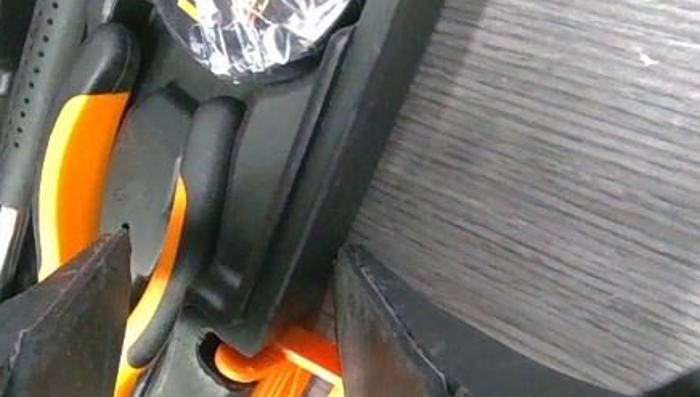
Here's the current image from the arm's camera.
I'd like the distance from the camera to pixel (236, 20). Report lengths in centimetres. Tell me briefly. Answer: Estimated at 11.6 centimetres.
Checking: how far is pixel (150, 238) from my camera right now, in centimetres? Answer in a sentence. Answer: It's roughly 13.8 centimetres from the lens.
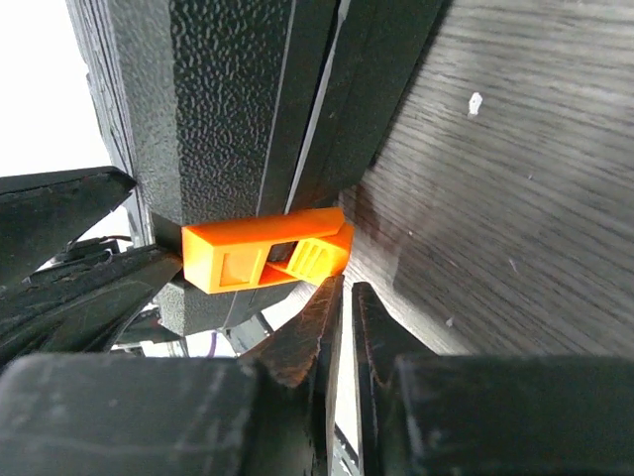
I'd like the distance from the camera to pixel (149, 297). Report lengths in centimetres. Tell me briefly. Answer: Estimated at 14.3 centimetres.
Checking: how far is pixel (393, 100) from my camera right now, in centimetres? Answer in a sentence. Answer: It's roughly 10.7 centimetres from the lens.
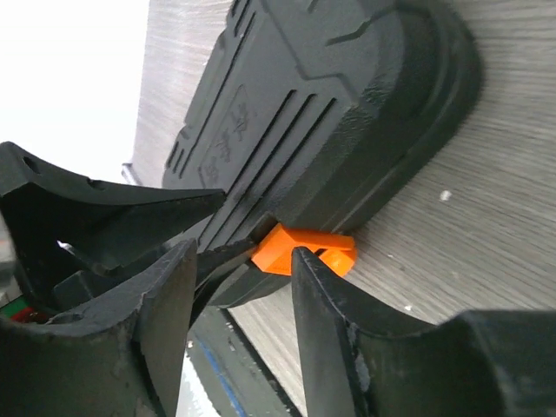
I'd like the distance from the camera to pixel (391, 364). Report lengths in centimetres. Tell me briefly. Answer: Estimated at 5.0 centimetres.
Checking: how far is pixel (360, 276) from my camera right now, in centimetres? Answer in a sentence. Answer: It's roughly 23.0 centimetres from the lens.
